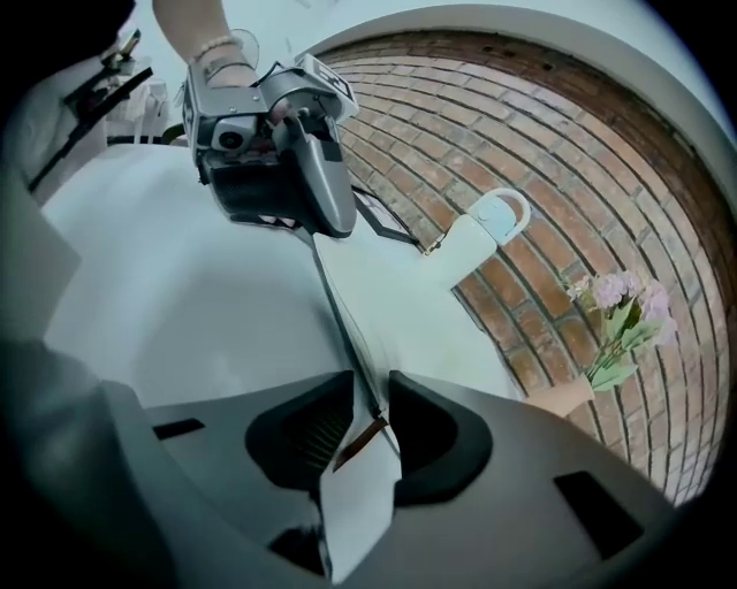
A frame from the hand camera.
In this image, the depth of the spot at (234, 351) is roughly eight centimetres.
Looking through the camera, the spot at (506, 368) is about twenty-nine centimetres away.
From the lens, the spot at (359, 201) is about thirty-five centimetres away.
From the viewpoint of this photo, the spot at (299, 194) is twelve centimetres away.
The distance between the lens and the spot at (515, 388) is twenty-seven centimetres.
